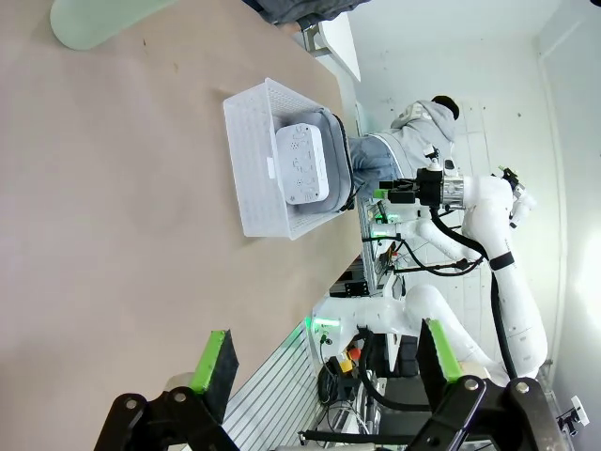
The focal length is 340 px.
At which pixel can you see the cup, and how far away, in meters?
[103, 19], 0.193 meters

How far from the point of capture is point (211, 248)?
1.318 feet

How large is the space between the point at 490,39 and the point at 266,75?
3.372m

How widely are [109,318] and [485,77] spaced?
372.9 centimetres

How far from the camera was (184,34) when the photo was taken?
0.369 m

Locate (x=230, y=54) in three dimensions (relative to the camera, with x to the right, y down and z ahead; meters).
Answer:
(-0.109, -0.270, 0.467)

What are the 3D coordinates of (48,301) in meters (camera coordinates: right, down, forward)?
(-0.190, 0.053, 0.202)

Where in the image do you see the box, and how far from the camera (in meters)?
[302, 163], 0.570 meters

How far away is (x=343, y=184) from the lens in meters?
0.619

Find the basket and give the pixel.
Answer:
(249, 160)

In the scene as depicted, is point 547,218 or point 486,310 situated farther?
point 486,310

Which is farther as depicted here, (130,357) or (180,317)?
(180,317)

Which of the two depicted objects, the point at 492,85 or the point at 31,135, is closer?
the point at 31,135

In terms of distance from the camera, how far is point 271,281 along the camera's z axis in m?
0.535

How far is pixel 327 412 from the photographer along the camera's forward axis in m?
1.044

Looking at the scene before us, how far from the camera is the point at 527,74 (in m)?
2.671

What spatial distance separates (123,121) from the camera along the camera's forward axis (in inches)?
11.15

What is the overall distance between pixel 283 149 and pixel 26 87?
43.3cm

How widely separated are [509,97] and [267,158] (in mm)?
3469

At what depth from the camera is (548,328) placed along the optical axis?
10.017 ft
